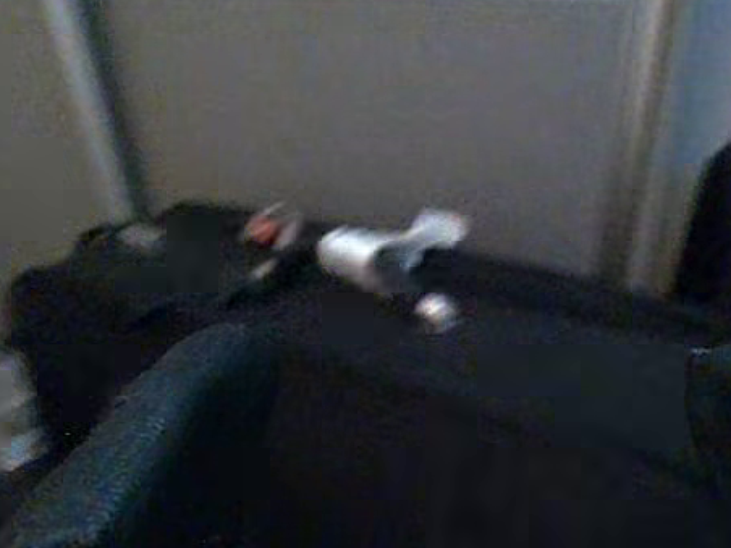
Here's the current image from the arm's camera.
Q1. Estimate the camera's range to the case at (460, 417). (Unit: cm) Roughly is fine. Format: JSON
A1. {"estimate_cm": 41}

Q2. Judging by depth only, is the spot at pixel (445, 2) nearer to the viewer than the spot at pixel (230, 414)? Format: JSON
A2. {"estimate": false}

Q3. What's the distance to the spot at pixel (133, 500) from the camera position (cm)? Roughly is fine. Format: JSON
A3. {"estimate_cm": 6}

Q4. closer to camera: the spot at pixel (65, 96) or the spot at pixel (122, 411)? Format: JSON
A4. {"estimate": "spot at pixel (122, 411)"}

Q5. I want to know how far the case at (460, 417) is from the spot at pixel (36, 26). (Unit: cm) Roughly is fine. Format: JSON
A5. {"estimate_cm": 69}

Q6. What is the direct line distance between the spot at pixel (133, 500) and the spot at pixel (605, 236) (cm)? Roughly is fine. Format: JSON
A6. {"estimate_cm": 65}

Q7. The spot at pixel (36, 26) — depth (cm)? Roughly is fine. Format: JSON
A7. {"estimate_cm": 80}

